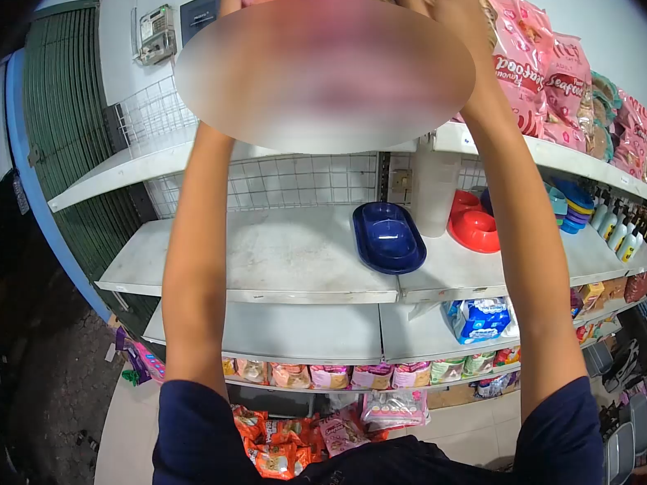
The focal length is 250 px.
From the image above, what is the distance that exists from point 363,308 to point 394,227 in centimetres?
32.6

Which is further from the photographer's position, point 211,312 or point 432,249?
point 432,249

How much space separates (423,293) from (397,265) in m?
0.085

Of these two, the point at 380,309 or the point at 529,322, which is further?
the point at 380,309

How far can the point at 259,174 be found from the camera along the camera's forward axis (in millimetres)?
742

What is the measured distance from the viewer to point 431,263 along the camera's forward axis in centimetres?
50.4

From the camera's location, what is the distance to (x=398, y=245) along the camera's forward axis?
0.530 metres

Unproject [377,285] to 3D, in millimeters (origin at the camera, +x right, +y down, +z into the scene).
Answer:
(105, 82, 478)

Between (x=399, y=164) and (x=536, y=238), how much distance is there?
2.079 feet

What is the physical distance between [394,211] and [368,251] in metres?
0.152

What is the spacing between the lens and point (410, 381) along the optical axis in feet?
2.523

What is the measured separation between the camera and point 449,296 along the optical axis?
437 millimetres

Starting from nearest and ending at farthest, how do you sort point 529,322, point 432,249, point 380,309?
1. point 529,322
2. point 432,249
3. point 380,309

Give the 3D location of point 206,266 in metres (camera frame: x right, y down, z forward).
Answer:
(-0.101, 0.019, 0.201)

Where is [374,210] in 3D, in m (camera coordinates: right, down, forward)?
(0.128, -0.082, 0.627)

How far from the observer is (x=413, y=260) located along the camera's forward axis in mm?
506

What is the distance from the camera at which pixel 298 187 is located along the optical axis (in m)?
0.762

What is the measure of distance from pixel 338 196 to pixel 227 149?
637 millimetres

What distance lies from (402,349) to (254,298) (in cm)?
45.2

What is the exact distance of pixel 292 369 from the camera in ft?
2.625

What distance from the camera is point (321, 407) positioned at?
1171 millimetres

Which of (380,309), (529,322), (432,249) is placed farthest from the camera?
(380,309)
